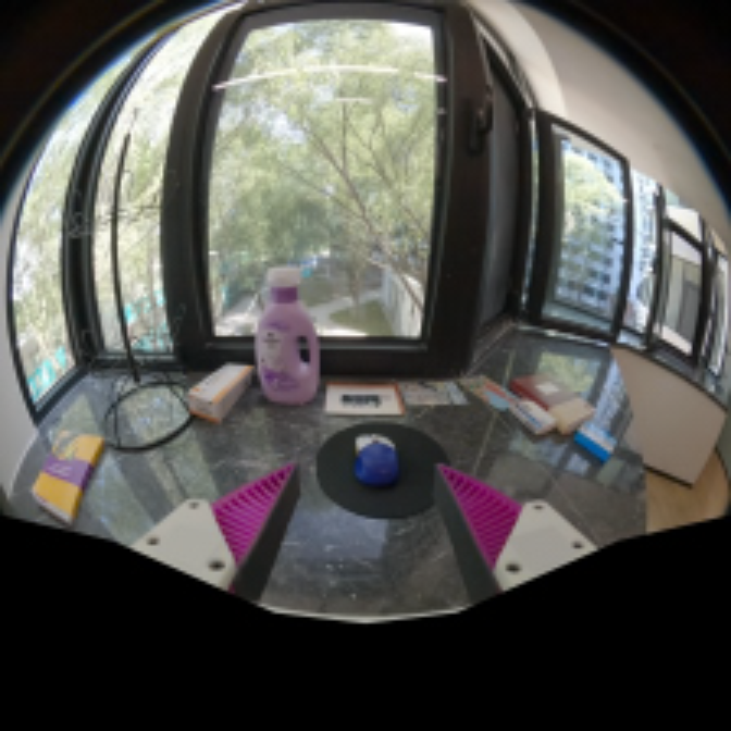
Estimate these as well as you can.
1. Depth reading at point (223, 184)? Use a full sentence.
Point (223, 184) lies at roughly 48.7 centimetres from the camera.
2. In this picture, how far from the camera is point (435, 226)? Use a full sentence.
In this image, the depth of point (435, 226) is roughly 57.0 centimetres.
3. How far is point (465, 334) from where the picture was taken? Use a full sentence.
The depth at point (465, 334) is 66.8 centimetres.
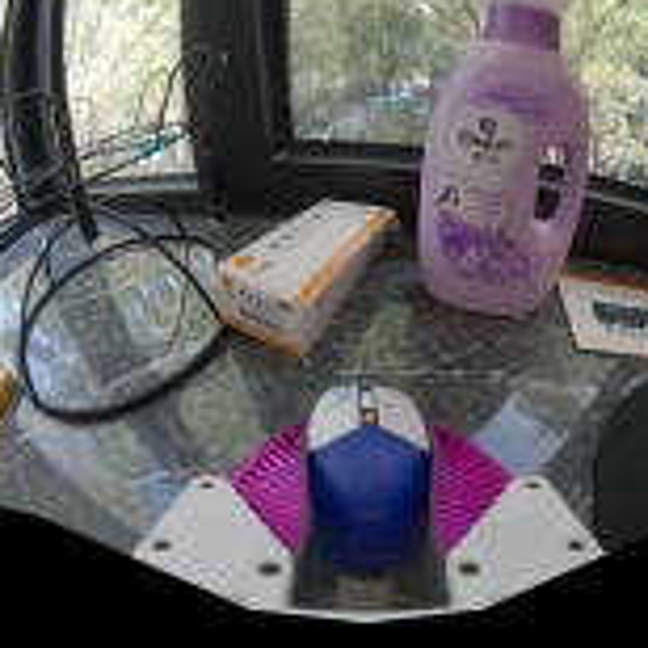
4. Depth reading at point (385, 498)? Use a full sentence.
Point (385, 498) lies at roughly 11.2 centimetres from the camera.
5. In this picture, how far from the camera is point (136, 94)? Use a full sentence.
In this image, the depth of point (136, 94) is roughly 39.2 centimetres.
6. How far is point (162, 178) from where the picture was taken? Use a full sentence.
The depth at point (162, 178) is 46.6 centimetres.
